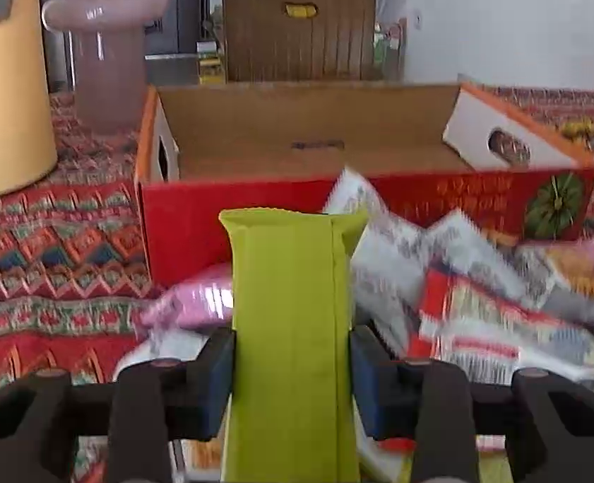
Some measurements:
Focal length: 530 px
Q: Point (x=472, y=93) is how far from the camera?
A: approx. 50.7cm
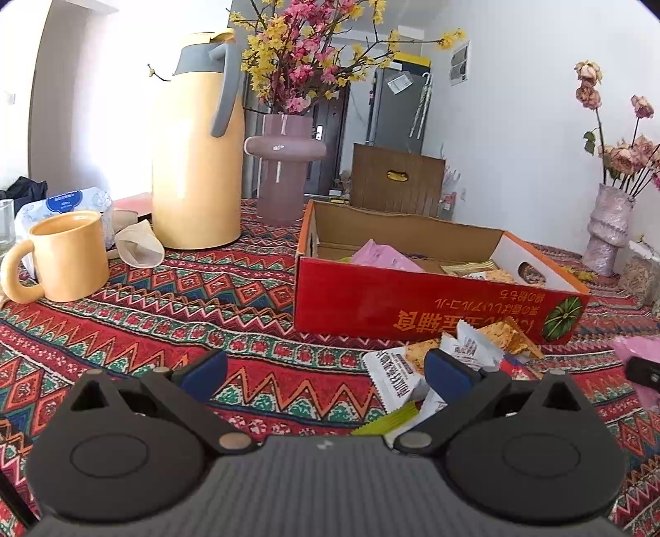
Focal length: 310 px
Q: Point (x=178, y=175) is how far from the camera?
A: approx. 35.0cm
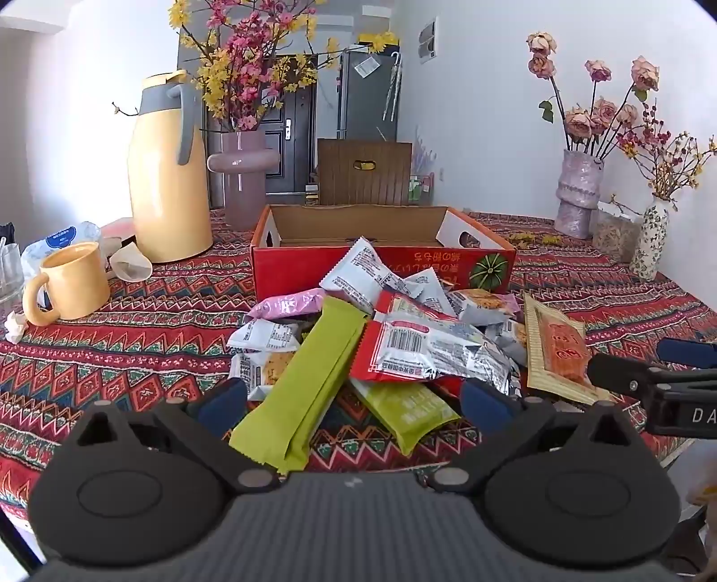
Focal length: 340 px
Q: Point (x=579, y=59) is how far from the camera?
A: approx. 70.4cm
